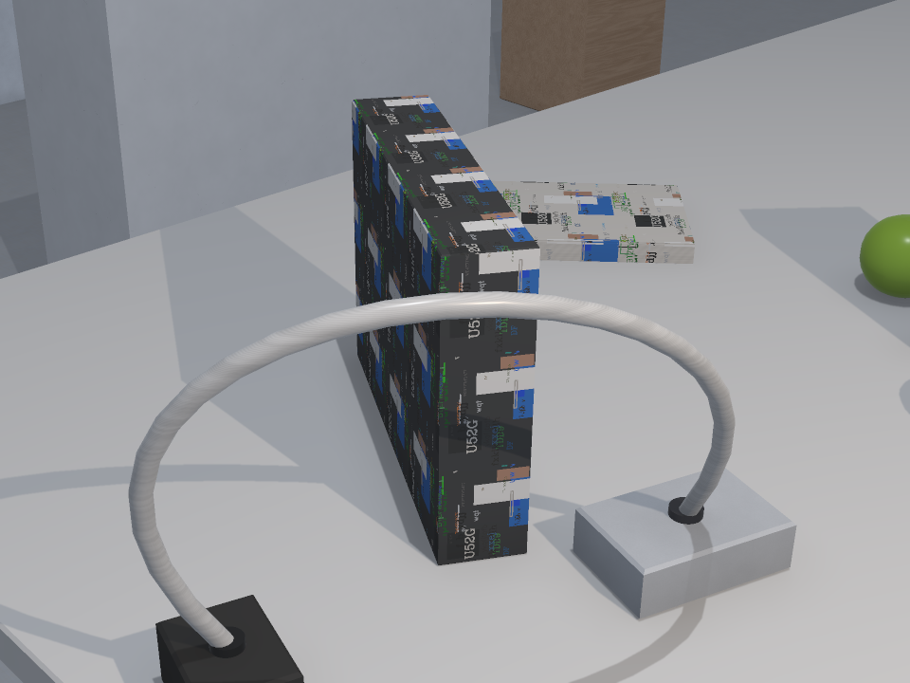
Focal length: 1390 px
Point <125, 593> lies at roughly 77.5 cm from the camera.
Measured from the camera, the farther of the book @ <603, 221> and point <50, 679> is the book @ <603, 221>.
Relative to the camera, the box @ <453, 367> sits at a depth of 74.1 cm.
